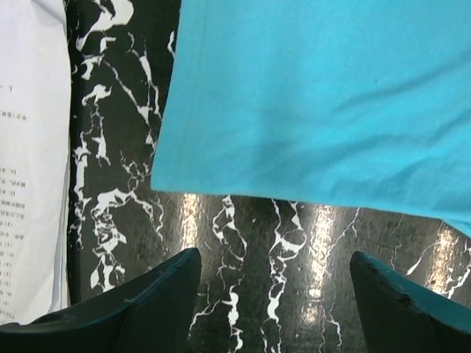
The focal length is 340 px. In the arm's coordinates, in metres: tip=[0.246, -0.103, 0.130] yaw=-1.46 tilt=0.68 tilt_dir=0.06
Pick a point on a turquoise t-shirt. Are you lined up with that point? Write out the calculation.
Turquoise t-shirt: at (403, 106)
Going straight down, the gripper lands at: (271, 209)
Gap right in the picture: about 0.096 m
Gap up in the picture: about 0.080 m
Picture right, in the arm's axes = (cos(yaw), sin(yaw)) = (cos(-1.46), sin(-1.46)) = (0.111, -0.994)
Picture up, in the arm's axes = (-sin(yaw), cos(yaw)) = (0.994, 0.111)
Move = gap right * picture right + gap up * picture up = 0.096 * (0.111, -0.994) + 0.080 * (0.994, 0.111) = (0.090, -0.087) m
Target = tip + move = (0.246, -0.103) + (0.090, -0.087) = (0.336, -0.190) m
Distance to move = sqrt(0.090^2 + (-0.087)^2) = 0.125 m
Lined up (within 0.02 m)? 0.125 >= 0.02, so no
